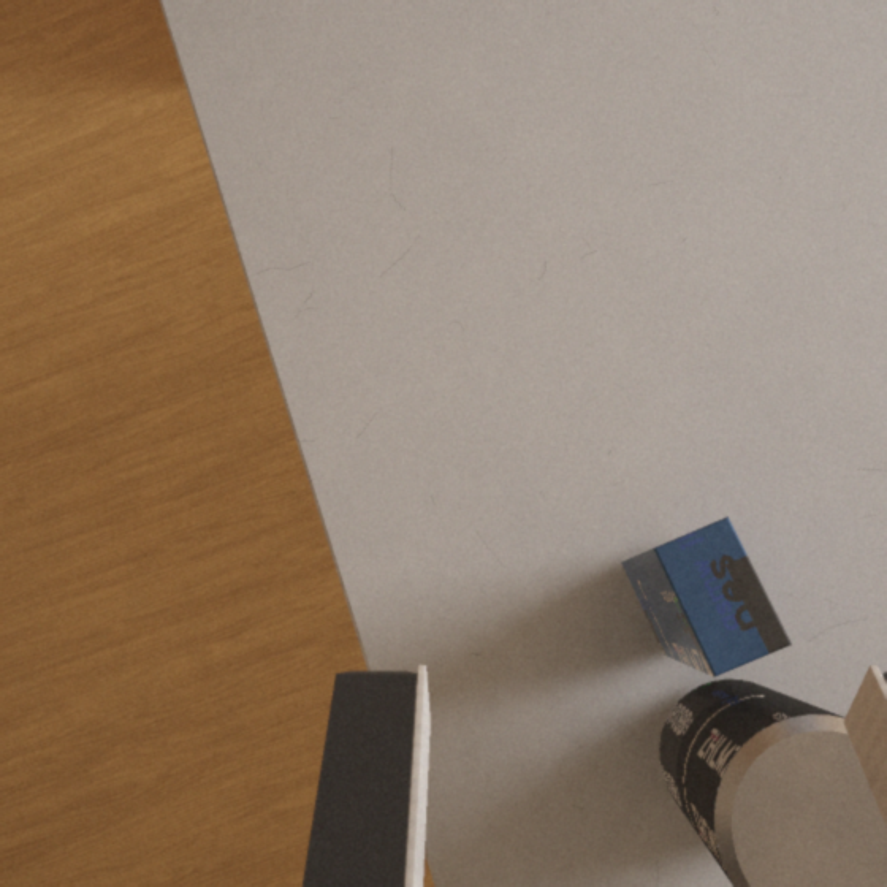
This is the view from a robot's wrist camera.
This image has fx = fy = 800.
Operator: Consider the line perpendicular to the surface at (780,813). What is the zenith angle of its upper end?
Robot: 0°
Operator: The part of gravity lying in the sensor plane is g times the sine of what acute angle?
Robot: 13°
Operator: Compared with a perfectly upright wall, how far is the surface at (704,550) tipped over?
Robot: 90°
